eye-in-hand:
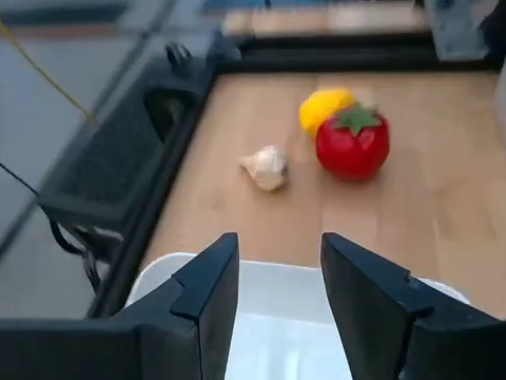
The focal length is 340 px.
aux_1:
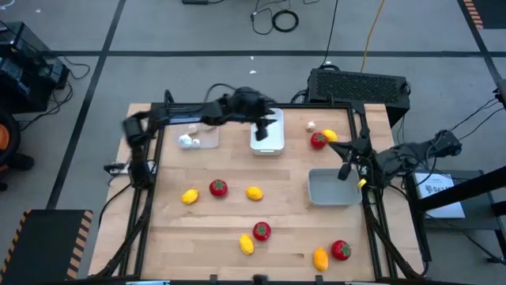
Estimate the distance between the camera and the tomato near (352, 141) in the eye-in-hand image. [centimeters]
29.7cm.

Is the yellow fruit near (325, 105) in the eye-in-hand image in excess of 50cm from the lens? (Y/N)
N.

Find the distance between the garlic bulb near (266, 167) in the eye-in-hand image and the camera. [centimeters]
33.0cm.

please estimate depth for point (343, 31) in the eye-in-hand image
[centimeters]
45.5cm.

